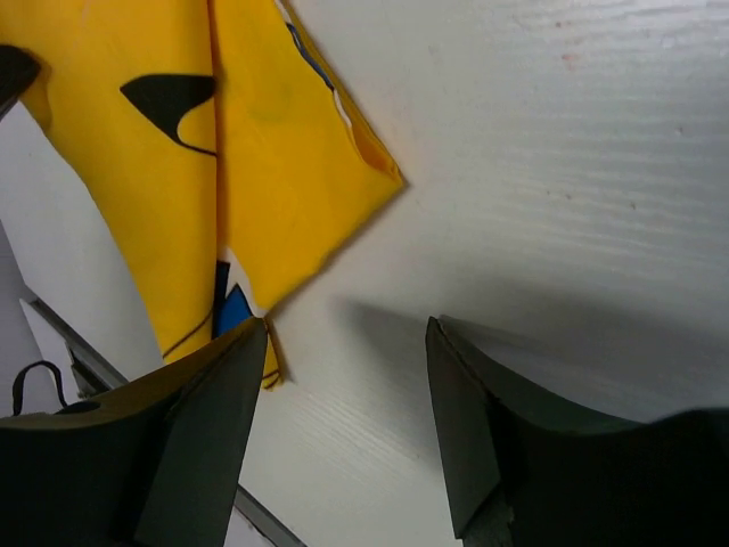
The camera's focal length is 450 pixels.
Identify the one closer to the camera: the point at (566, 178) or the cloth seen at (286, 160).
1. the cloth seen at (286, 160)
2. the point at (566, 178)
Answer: 2. the point at (566, 178)
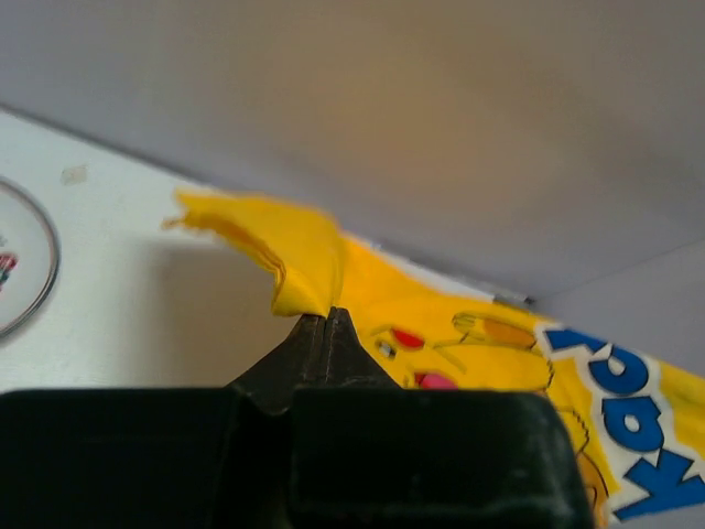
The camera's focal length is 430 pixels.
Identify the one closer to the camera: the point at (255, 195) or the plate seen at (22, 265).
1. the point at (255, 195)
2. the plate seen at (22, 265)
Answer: 2. the plate seen at (22, 265)
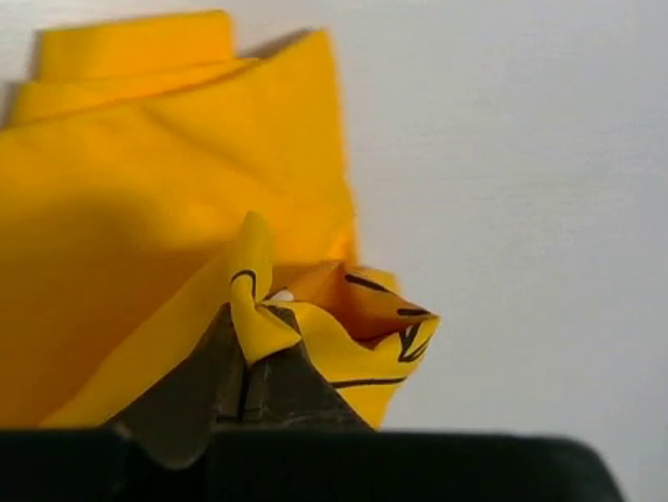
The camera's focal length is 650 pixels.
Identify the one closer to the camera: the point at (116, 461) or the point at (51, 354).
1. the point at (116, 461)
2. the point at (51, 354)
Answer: 1. the point at (116, 461)
